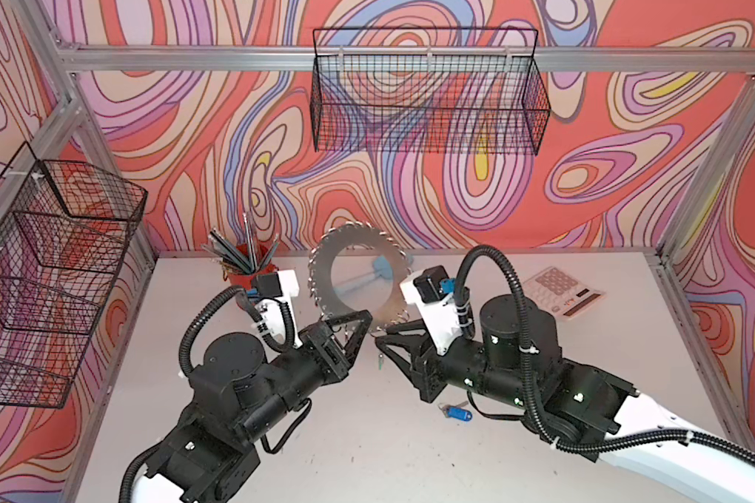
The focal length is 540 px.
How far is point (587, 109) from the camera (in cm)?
103.6
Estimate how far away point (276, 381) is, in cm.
57.6
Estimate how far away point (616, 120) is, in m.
1.053
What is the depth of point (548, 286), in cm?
116.1
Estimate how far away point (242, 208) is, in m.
1.192
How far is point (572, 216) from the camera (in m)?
1.224
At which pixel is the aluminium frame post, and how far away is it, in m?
(65, 60), 0.909 m
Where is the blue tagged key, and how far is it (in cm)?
(450, 411), 97.9 cm
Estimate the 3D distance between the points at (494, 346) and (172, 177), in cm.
87.0
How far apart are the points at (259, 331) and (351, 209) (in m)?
0.644
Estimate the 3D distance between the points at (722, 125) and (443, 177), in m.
0.543
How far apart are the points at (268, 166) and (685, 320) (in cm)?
94.6
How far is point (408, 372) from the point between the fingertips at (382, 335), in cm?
6.5
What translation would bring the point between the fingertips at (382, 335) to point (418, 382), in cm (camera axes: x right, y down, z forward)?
4.3, 5.1, -5.7
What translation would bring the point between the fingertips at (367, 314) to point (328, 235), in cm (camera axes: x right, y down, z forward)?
-4.8, -9.8, -0.6
